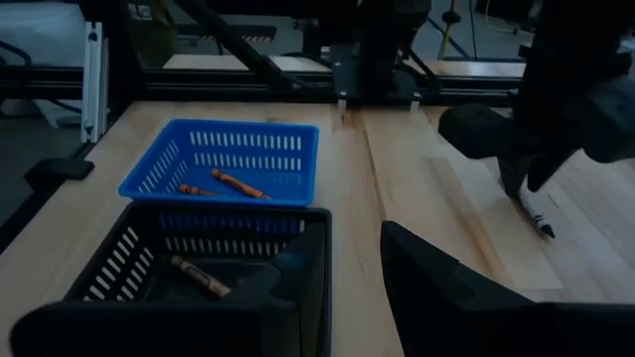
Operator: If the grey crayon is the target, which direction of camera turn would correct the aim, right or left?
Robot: Right
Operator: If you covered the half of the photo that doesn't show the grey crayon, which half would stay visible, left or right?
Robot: Right
